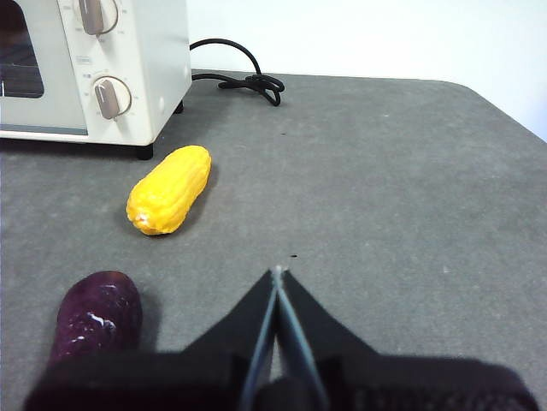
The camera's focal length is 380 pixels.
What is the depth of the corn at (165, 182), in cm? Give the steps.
True size ≈ 4.7 cm
Opposite edges: (152, 169), (190, 207)
Size in pixels = √((190 - 152)² + (207 - 169)²) = 54 px
Depth = focal length · true size / size in pixels = 380 · 4.7 / 54 = 33.1 cm
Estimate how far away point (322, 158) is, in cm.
46.6
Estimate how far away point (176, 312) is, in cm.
26.0
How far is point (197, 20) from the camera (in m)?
0.703
